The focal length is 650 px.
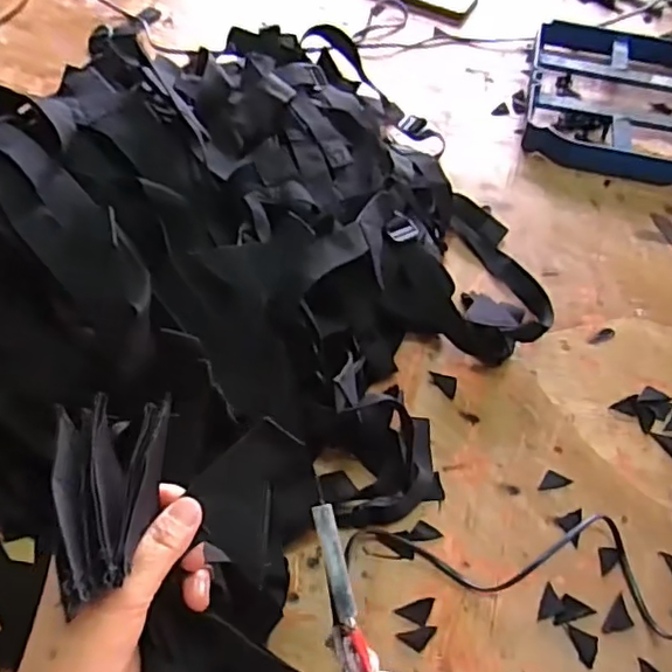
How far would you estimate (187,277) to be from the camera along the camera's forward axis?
1.559 feet

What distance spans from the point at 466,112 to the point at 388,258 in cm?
32.7

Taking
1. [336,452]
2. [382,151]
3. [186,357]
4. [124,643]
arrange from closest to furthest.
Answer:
[124,643] → [186,357] → [336,452] → [382,151]

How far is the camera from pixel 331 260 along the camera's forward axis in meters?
0.500

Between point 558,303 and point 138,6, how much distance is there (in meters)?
0.682

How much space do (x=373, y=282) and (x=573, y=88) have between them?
469 mm

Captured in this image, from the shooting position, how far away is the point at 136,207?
0.495 meters

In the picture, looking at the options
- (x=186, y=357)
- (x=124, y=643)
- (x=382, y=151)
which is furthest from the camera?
(x=382, y=151)

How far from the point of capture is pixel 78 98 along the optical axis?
52.0 centimetres

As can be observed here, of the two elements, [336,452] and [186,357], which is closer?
[186,357]

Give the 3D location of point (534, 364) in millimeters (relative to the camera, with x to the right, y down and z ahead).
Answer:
(186, 27, 603)

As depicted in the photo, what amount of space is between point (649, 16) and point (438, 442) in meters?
0.733

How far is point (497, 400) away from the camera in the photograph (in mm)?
579

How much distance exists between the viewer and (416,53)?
891mm

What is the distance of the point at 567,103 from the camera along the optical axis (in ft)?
2.581

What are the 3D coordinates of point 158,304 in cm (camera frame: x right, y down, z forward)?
(-12.2, -2.0, 46.2)

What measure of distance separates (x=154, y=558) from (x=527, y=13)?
3.005ft

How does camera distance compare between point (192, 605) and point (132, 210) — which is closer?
point (192, 605)

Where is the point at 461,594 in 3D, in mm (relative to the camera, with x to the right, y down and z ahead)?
(96, 197, 477)

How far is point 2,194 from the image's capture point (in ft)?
1.473

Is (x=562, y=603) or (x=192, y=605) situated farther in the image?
(x=562, y=603)

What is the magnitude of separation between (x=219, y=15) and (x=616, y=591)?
2.806 ft

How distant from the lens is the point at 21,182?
45.2 centimetres
